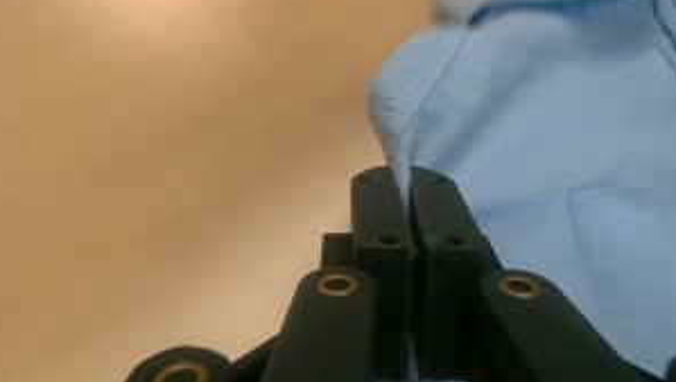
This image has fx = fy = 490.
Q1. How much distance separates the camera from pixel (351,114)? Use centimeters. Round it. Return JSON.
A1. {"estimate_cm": 16}

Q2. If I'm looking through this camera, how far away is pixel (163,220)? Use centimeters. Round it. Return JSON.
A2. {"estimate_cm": 15}

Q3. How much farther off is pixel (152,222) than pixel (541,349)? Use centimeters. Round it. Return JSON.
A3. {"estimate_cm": 9}

